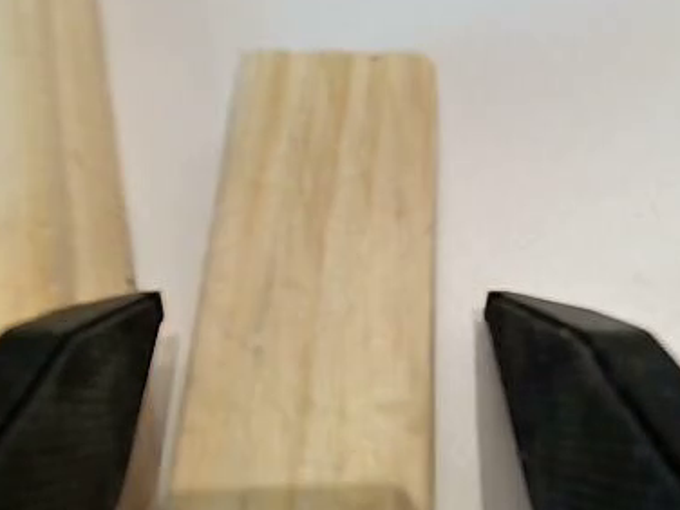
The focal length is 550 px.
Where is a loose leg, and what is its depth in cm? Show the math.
Pixel: (310, 283)
Edge pixels: (187, 374), (433, 376)
Span in pixels = √((433 − 187)² + (376 − 374)²) = 246 px
Real span ≈ 4.1 cm
Distance = focal length × real span / span in pixels = 550 × 4.1 / 246 = 9.2 cm
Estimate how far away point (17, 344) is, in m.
0.074
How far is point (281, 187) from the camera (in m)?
0.104
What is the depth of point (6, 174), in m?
0.123
